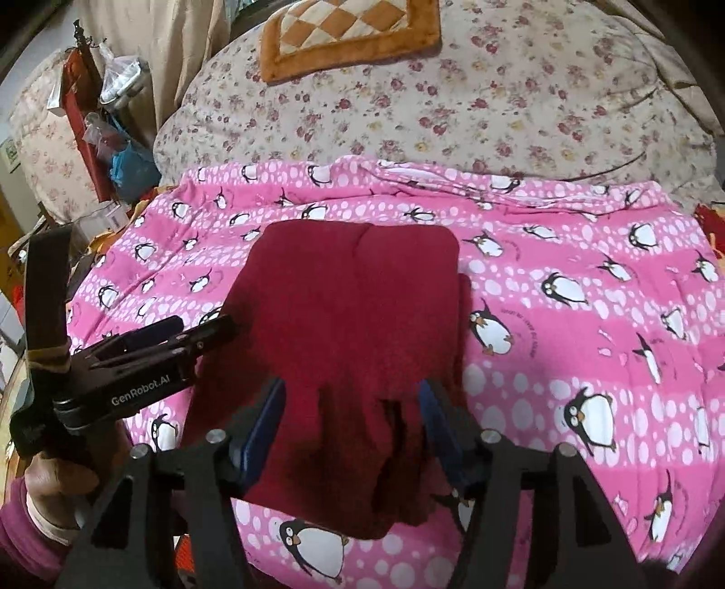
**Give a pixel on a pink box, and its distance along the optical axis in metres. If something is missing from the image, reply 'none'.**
none

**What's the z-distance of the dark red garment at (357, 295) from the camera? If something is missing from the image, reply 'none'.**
Approximately 0.191 m

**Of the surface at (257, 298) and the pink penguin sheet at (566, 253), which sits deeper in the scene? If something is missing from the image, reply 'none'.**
The pink penguin sheet at (566, 253)

